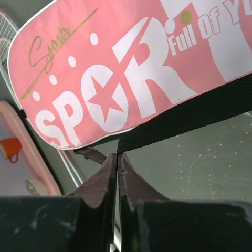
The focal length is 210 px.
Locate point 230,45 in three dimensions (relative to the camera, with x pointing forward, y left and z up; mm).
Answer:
(179, -91, 70)

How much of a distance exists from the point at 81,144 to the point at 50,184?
32.6 centimetres

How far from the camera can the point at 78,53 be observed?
0.31 meters

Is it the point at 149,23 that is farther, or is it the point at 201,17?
the point at 149,23

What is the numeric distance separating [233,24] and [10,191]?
32.89 inches

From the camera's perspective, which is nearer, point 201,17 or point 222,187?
point 201,17

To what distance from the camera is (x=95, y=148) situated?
0.42m

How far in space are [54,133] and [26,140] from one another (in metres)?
0.24

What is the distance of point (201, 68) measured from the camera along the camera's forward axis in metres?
0.20

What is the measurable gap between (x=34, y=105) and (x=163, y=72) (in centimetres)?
30.6

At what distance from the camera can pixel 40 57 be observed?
0.36 metres

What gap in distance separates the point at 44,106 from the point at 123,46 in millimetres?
232

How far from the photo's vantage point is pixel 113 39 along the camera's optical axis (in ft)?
0.86

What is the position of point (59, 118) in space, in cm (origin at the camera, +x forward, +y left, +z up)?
(40.4, 13.2, 1.4)

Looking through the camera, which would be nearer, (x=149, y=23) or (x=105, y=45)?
(x=149, y=23)

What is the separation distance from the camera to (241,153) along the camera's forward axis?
228 millimetres

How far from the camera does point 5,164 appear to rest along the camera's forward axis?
0.75 metres

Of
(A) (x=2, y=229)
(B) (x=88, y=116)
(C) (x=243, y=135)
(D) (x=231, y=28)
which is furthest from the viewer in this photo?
(B) (x=88, y=116)

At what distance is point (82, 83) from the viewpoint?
328mm

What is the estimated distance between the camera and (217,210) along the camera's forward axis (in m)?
0.04

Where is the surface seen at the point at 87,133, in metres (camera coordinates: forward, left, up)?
(0.370, 0.069, -0.013)

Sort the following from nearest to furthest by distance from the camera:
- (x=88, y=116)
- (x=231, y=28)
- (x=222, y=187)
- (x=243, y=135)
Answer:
(x=231, y=28) → (x=243, y=135) → (x=222, y=187) → (x=88, y=116)

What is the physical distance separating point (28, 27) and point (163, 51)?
24.7 centimetres
